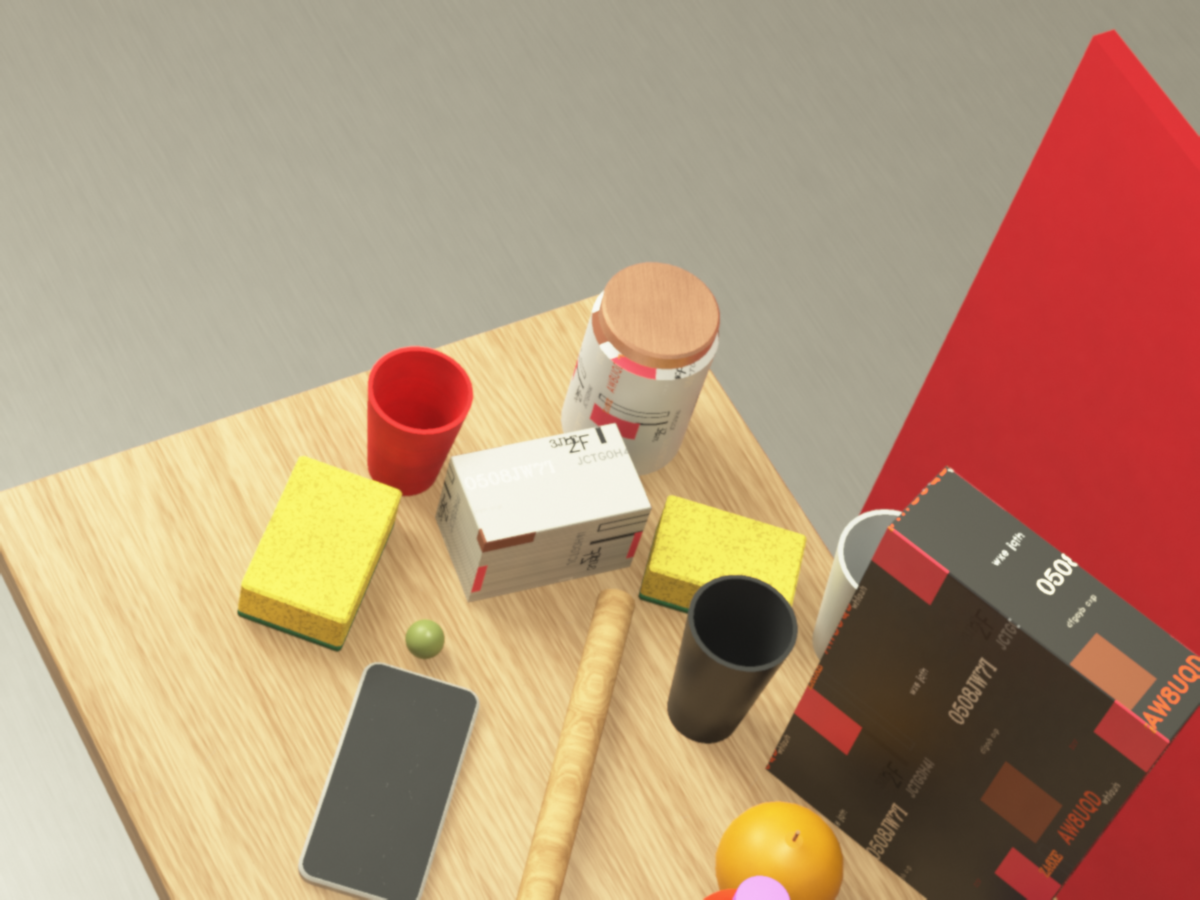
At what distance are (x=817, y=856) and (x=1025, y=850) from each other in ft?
0.399

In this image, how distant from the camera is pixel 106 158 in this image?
303.2cm

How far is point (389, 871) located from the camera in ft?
5.276

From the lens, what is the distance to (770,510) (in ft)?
5.970

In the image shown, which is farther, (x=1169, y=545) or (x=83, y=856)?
(x=83, y=856)

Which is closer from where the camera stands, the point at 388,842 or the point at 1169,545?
the point at 388,842

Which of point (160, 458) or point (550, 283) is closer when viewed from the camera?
point (160, 458)

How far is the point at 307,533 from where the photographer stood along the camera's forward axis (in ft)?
5.563

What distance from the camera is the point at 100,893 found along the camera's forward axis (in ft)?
8.322

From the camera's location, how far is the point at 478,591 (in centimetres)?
172.5

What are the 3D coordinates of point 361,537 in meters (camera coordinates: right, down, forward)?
(-0.150, 0.055, 1.701)

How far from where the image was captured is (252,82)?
3.135 meters

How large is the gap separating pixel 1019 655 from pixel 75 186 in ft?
5.837

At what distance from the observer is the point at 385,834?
5.320ft

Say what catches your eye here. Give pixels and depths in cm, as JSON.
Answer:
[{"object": "sponge", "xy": [318, 553], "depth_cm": 168.9}]

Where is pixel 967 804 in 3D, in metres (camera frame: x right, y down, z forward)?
(0.215, 0.207, 1.585)

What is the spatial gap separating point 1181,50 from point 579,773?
208.4 centimetres

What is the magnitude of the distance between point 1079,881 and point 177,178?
4.291 feet
